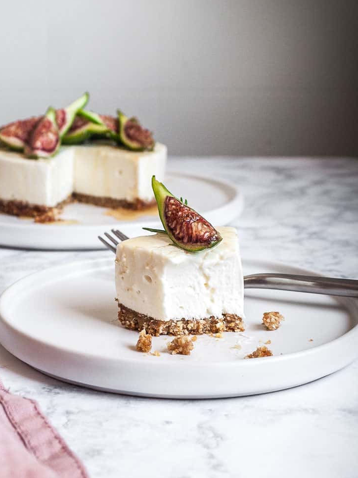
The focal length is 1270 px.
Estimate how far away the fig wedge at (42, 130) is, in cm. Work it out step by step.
Endpoints: (52, 108), (35, 158)
Actual size ≈ 4.3 cm
Apparent size = √((52 − 35)² + (158 − 108)²) = 53 px
Depth = focal length × actual size / apparent size = 1270 × 4.3 / 53 = 103.0 cm
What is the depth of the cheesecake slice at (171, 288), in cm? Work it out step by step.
Endpoints: (115, 281), (244, 281)
Actual size ≈ 7.3 cm
Apparent size = 244 − 115 = 129 px
Depth = focal length × actual size / apparent size = 1270 × 7.3 / 129 = 71.9 cm
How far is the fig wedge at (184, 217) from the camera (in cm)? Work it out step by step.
Endpoints: (151, 181), (220, 241)
Actual size ≈ 5.2 cm
Apparent size = √((220 − 151)² + (241 − 181)²) = 91 px
Depth = focal length × actual size / apparent size = 1270 × 5.2 / 91 = 72.6 cm
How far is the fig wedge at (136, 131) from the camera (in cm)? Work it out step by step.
Endpoints: (116, 115), (153, 149)
Actual size ≈ 4.1 cm
Apparent size = √((153 − 116)² + (149 − 115)²) = 50 px
Depth = focal length × actual size / apparent size = 1270 × 4.1 / 50 = 104.1 cm
